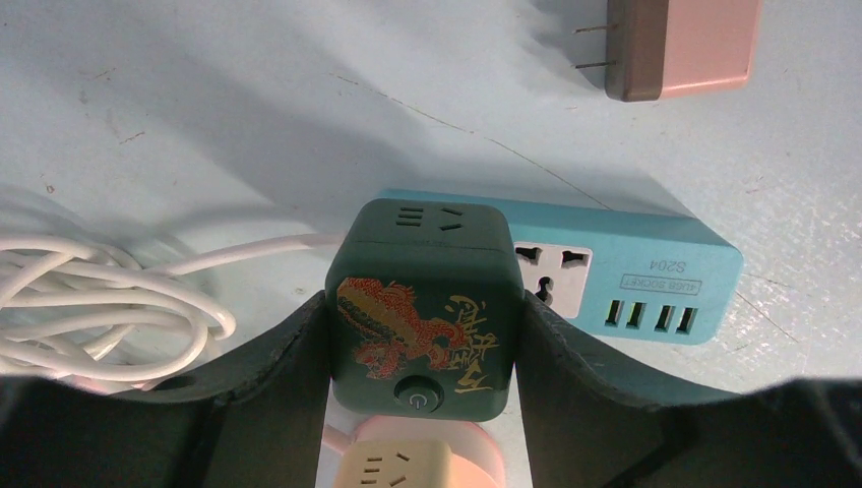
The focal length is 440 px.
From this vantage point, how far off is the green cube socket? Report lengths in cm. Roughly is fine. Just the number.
12
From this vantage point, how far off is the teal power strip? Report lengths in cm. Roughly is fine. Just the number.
18
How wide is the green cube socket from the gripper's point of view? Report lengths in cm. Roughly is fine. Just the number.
5
